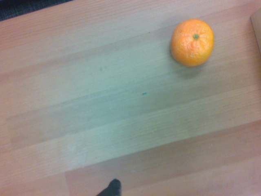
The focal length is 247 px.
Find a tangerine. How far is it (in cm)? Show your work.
Location: (192, 43)
Opposite edges: (172, 37), (213, 48)
Span in the image = √((213 − 172)² + (48 − 37)²) = 42 px
Physical span ≈ 5.0 cm
Distance from the camera = focal length × physical span / span in the image = 247 × 5.0 / 42 = 29.4 cm
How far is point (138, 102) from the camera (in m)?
0.33
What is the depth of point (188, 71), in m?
0.33
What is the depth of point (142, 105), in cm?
32.8
